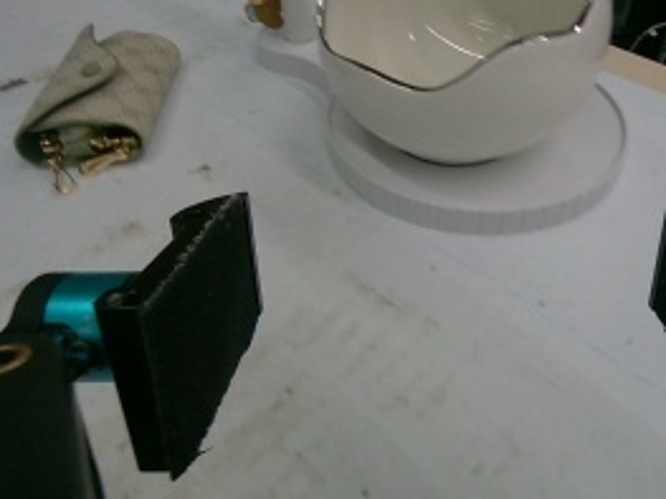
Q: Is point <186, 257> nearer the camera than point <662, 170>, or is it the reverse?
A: point <186, 257>
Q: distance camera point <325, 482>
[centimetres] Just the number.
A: 18.3
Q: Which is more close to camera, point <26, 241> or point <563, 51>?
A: point <563, 51>
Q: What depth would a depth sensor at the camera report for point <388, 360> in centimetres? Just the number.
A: 21.3
